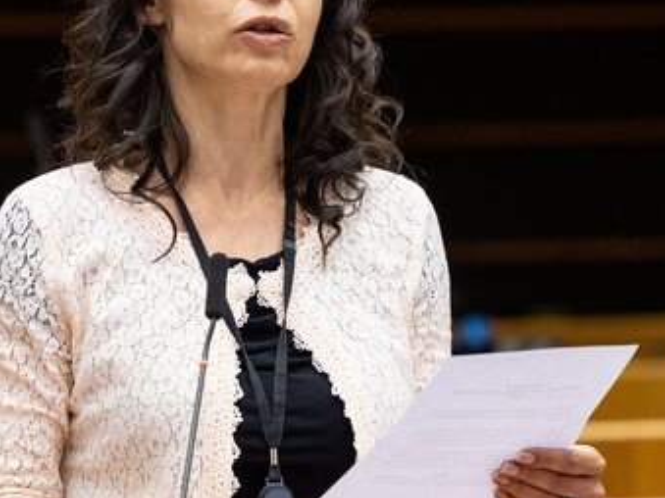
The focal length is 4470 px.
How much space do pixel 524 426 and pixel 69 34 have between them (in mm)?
807

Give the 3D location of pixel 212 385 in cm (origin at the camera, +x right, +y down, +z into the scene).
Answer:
(-10, 11, 372)

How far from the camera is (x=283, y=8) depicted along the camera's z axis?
388cm

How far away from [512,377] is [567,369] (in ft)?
0.16

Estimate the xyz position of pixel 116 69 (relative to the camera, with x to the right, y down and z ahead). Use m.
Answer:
(-0.19, -0.16, 4.01)

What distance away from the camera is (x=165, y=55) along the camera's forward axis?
13.2 ft

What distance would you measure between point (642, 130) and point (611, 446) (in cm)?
1113

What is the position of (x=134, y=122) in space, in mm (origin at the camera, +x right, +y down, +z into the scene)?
(-177, -113, 3991)

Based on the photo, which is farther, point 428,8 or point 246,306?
point 428,8

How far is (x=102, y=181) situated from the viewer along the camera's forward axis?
3902 millimetres

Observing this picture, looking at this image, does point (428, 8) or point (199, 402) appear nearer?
point (199, 402)

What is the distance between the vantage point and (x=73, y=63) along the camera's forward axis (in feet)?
13.7

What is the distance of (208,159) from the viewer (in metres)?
3.98

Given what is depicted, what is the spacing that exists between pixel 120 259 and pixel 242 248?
158 millimetres

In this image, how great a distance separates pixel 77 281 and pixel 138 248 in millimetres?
80

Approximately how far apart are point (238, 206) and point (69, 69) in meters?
0.28

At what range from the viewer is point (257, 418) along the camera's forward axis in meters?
3.72

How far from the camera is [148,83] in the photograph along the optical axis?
158 inches

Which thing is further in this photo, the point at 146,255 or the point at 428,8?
the point at 428,8

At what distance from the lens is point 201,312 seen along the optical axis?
3771 mm

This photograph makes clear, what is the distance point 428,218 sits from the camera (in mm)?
4144
